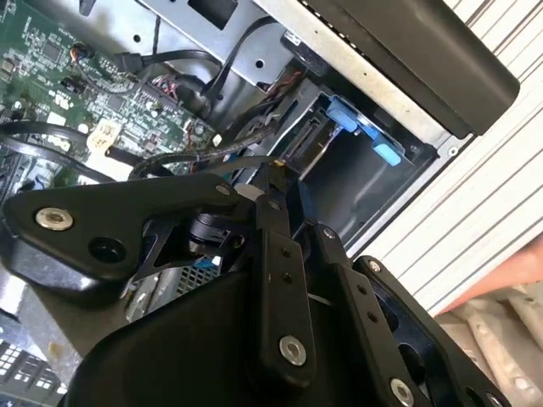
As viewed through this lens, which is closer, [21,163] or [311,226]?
[311,226]

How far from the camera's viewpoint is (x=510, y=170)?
1.178ft

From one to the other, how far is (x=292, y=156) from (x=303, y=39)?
0.063 m

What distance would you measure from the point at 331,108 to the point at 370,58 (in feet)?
0.098

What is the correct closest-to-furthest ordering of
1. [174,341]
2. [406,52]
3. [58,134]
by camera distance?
1. [174,341]
2. [406,52]
3. [58,134]

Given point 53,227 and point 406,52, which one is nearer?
point 53,227

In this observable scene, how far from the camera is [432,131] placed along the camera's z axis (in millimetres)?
161

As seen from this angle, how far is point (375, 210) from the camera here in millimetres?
197

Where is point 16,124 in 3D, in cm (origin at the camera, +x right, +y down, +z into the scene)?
(-13.2, -4.1, 17.3)

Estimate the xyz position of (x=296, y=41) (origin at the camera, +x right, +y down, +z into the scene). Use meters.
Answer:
(0.013, -0.082, 0.168)

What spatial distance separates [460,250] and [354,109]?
0.325 m

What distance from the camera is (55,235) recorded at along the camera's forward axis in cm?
6.4

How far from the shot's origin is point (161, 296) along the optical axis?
245 mm

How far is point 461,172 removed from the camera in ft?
1.177

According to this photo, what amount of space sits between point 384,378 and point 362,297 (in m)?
0.025

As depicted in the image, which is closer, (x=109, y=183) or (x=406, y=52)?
(x=109, y=183)

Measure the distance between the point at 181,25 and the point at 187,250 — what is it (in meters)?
0.154

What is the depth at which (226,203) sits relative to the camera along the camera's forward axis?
0.105 metres

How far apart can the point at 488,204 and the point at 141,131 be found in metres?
0.379

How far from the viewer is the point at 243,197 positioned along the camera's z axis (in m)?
0.117

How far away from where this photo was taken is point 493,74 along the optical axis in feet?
0.500

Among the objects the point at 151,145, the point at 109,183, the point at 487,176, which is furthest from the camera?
the point at 487,176

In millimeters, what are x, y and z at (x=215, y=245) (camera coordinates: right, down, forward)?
(-18, 14, 108)
